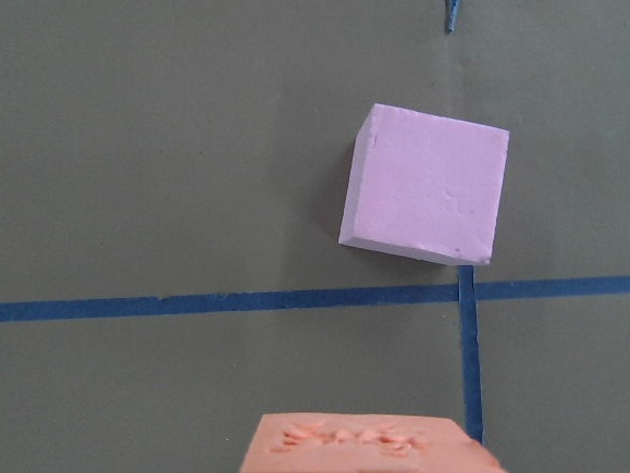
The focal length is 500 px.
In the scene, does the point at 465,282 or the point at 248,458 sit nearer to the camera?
the point at 248,458

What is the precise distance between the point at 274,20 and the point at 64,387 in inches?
8.92

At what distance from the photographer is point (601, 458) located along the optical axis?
275 millimetres

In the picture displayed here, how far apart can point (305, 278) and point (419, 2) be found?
169 mm

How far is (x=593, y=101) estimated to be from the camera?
288mm

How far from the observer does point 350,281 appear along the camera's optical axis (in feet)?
0.90

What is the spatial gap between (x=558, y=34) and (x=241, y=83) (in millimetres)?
184

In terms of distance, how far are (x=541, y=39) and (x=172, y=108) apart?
212 mm

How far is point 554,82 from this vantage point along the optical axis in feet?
0.94

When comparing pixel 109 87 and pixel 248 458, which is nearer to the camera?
pixel 248 458

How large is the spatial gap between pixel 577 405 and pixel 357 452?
0.22 m

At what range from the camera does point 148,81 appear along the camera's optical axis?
0.906ft

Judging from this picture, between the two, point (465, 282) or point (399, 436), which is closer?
point (399, 436)

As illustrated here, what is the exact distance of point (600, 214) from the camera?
0.28 m

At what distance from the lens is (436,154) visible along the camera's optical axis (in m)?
0.22

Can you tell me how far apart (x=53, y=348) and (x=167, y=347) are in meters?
0.06

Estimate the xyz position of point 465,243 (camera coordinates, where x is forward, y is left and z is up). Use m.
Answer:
(0.219, -0.066, -0.003)

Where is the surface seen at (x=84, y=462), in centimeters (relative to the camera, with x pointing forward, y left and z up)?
(26.2, 12.0, -11.7)

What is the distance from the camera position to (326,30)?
0.28m

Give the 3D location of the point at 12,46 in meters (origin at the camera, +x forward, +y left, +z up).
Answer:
(0.273, 0.161, 0.102)

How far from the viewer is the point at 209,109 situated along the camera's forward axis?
0.28 m
